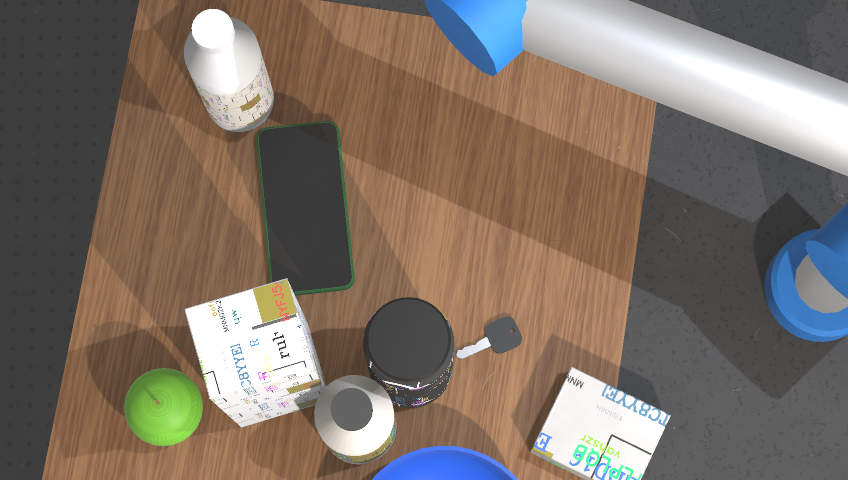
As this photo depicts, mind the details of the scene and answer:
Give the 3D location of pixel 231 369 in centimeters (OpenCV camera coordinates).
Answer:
(-13.1, 8.8, 119.4)

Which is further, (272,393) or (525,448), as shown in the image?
(525,448)

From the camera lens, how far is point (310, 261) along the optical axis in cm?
140.7

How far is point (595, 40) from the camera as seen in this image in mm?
1036

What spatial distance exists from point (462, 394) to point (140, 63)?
0.383m

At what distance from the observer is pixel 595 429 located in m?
1.356

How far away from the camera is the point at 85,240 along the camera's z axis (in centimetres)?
215.4

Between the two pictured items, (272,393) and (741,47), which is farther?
(272,393)

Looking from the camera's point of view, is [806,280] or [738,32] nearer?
[806,280]

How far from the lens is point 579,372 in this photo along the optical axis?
1365 millimetres

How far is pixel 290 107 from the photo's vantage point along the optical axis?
1.442 m

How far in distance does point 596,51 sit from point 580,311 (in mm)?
406

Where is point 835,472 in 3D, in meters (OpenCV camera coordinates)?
(0.325, 0.183, 1.380)

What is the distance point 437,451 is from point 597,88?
332mm

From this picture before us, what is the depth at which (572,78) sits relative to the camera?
144.6 cm

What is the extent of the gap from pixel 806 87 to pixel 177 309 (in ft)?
1.956

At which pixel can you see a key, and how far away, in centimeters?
[496, 338], 139.9 centimeters

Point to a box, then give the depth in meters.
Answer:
(256,353), 1.197 meters

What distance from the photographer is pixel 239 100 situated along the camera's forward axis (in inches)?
53.31
